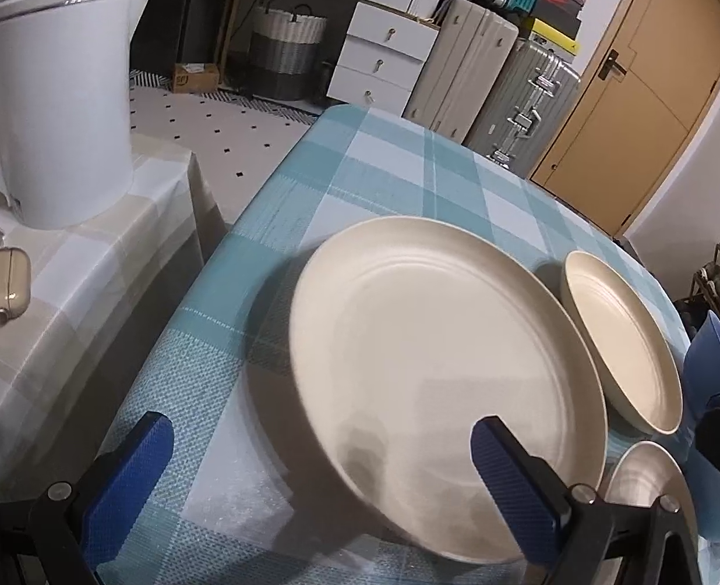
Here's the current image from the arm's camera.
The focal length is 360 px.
How far apart are the checked tablecloth at pixel (214, 529) and the spot at pixel (57, 110) in real space, point to point?
35.9 centimetres
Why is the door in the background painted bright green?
The door is not green; it is a light brown or tan colour.
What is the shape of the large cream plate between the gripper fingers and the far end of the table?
The large cream plate is round with a raised rim.
Now determine: the point at (275, 485) or the checked tablecloth at pixel (214, 529), which is farther from the camera?
the point at (275, 485)
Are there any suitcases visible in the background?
Yes, there are.
